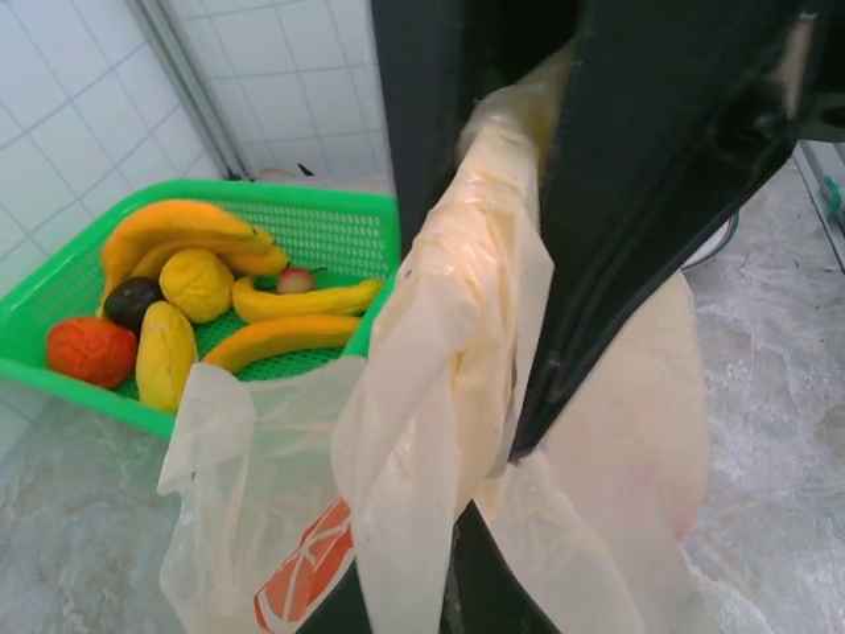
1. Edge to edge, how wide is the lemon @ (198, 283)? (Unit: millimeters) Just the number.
74
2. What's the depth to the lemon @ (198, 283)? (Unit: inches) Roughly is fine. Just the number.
20
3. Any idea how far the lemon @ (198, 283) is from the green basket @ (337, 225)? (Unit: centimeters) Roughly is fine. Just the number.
15
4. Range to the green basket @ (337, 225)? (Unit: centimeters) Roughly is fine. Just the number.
50
